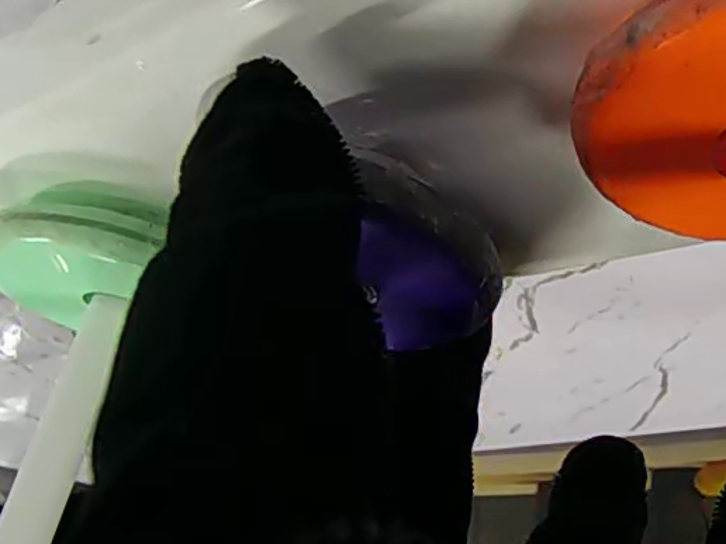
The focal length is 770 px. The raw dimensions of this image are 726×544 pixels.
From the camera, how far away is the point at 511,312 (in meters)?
0.281

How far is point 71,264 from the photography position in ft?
0.568

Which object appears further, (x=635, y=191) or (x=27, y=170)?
(x=27, y=170)

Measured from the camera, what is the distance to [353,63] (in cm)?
12.0

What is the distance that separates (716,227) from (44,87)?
0.384 feet

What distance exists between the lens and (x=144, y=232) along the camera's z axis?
0.169m

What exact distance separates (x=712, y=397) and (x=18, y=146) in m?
0.291

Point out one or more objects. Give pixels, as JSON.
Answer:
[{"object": "purple ring", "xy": [412, 266]}, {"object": "green ring", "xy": [55, 245]}]

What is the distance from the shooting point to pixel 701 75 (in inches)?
3.59

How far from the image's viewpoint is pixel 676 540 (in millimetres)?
608

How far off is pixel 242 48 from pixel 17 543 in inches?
4.30

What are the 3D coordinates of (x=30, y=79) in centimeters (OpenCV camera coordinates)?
(-5.6, -3.4, 15.2)

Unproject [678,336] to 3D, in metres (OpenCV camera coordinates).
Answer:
(0.120, 0.025, 0.275)

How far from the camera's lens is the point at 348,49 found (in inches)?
4.63

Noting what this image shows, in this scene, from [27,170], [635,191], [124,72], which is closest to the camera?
[635,191]

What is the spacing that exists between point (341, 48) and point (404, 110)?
0.049 feet

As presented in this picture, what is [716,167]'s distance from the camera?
0.344 feet
